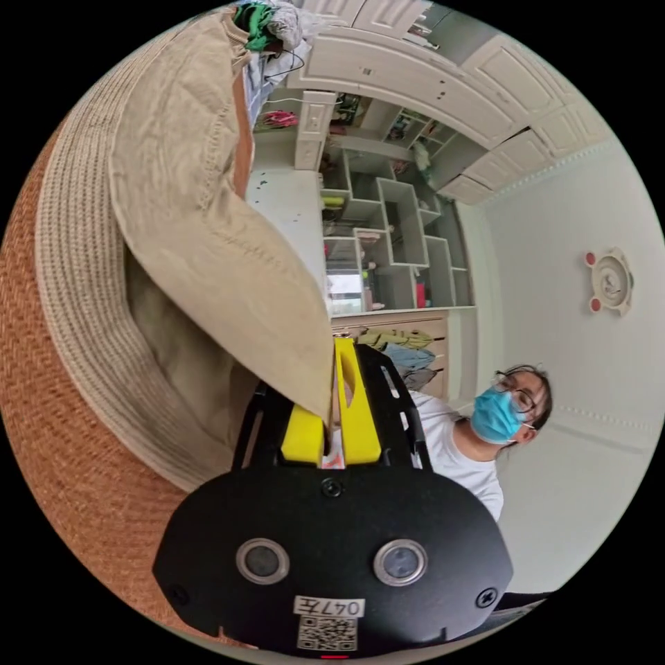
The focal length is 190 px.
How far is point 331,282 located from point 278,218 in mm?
1007

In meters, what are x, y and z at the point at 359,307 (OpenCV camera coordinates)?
(0.305, -0.373, 2.411)

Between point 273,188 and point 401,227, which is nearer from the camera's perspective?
point 273,188

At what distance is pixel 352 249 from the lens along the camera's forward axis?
2.323 metres

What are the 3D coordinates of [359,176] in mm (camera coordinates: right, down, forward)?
(405, -2652, 2583)

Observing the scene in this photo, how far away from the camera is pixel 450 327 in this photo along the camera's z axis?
2824 mm

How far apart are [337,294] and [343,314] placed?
0.858ft

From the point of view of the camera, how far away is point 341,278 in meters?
2.344

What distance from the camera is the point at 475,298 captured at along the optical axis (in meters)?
2.553

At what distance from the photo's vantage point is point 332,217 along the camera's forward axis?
7.745 feet

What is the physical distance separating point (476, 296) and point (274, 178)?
3.344m

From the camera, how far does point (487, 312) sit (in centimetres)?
261.2

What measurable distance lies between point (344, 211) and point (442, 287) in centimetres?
189.0

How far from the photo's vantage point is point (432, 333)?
2759mm

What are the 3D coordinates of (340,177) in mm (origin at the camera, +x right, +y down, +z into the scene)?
(85, -2361, 2329)

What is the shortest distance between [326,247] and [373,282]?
0.752 m

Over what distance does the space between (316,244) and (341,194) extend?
885 mm

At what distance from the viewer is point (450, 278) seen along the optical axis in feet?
8.613

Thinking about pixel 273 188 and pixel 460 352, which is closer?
pixel 273 188

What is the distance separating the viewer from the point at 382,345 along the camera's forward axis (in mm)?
2364
